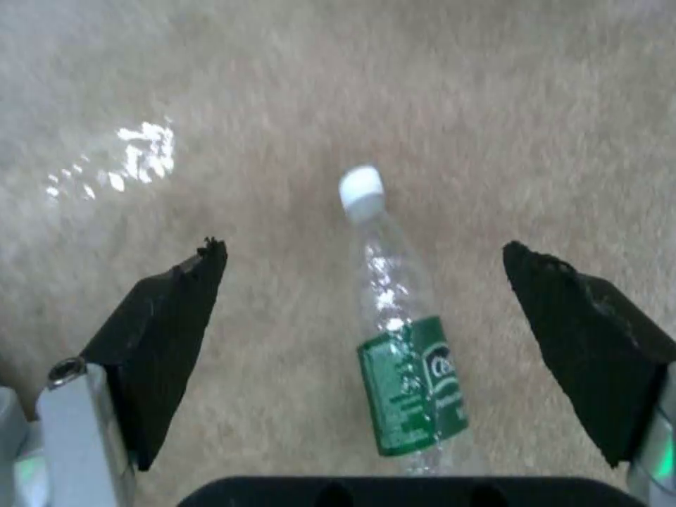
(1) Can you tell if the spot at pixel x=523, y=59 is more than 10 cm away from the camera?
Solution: Yes
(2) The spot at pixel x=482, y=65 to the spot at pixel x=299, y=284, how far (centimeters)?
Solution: 21.8
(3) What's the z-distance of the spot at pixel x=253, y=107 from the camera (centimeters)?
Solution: 31.0
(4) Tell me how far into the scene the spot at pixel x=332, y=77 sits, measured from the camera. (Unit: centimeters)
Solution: 31.2
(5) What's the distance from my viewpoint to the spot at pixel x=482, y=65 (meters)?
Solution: 0.307
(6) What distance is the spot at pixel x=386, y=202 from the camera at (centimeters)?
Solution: 29.0
